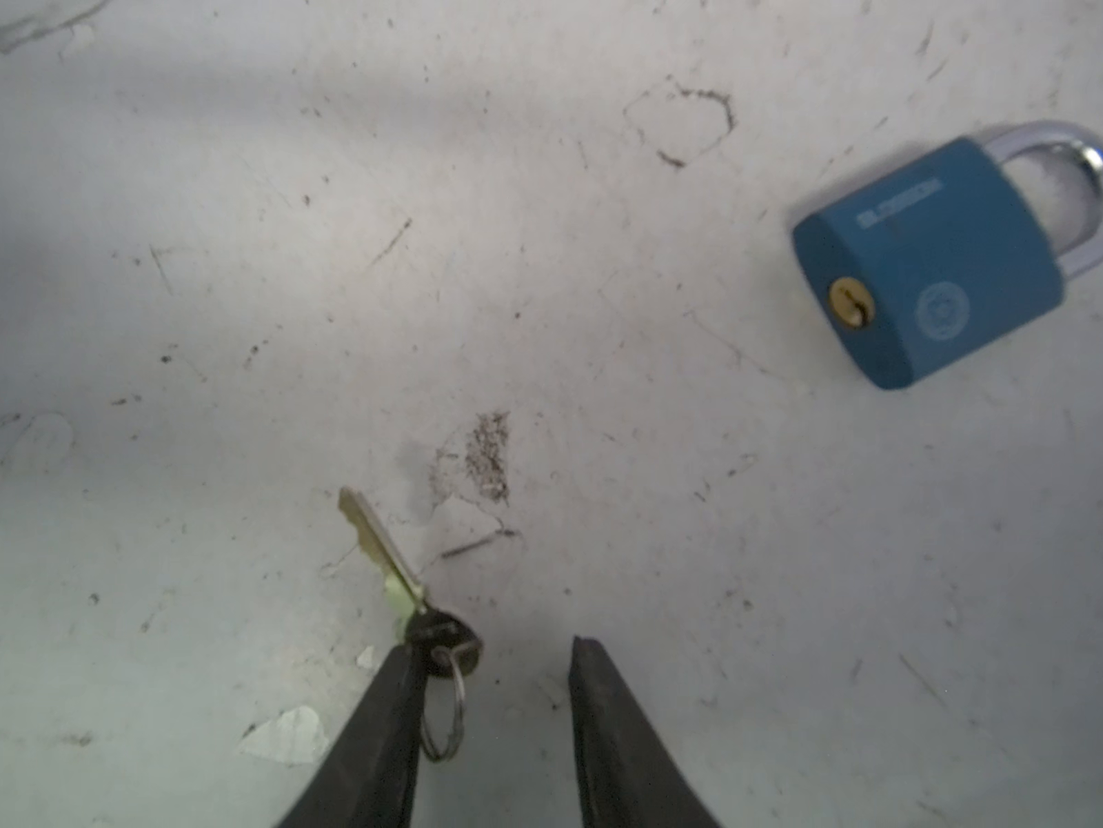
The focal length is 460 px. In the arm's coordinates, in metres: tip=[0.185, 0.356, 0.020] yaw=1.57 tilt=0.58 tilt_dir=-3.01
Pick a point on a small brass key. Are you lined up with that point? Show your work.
Small brass key: pixel (384, 553)
Going straight down, the gripper lands at: (489, 656)
Error right in the picture ≈ -0.023 m
Error up in the picture ≈ 0.020 m
Picture right, in the arm's axes = (cos(yaw), sin(yaw)) = (cos(1.57), sin(1.57)) = (0.001, 1.000)
Picture up, in the arm's axes = (-sin(yaw), cos(yaw)) = (-1.000, 0.001)
Move = error right × picture right + error up × picture up = -0.023 × (0.001, 1.000) + 0.020 × (-1.000, 0.001) = (-0.020, -0.023) m
Target = tip + move = (0.185, 0.356) + (-0.020, -0.023) = (0.165, 0.333) m
Length of the move = √((-0.020)² + (-0.023)²) = 0.030 m
Lined up (within 0.02 m)? 0.030 ≥ 0.02, so no
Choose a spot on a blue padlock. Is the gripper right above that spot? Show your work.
Blue padlock: pixel (926, 264)
Going straight down, the gripper lands at: (489, 656)
Error right in the picture ≈ 0.086 m
Error up in the picture ≈ 0.073 m
Picture right, in the arm's axes = (cos(yaw), sin(yaw)) = (cos(1.57), sin(1.57)) = (0.001, 1.000)
Picture up, in the arm's axes = (-sin(yaw), cos(yaw)) = (-1.000, 0.001)
Move = error right × picture right + error up × picture up = 0.086 × (0.001, 1.000) + 0.073 × (-1.000, 0.001) = (-0.073, 0.086) m
Target = tip + move = (0.185, 0.356) + (-0.073, 0.086) = (0.112, 0.442) m
Length of the move = √((-0.073)² + 0.086²) = 0.113 m
Lined up (within 0.02 m)? 0.113 ≥ 0.02, so no
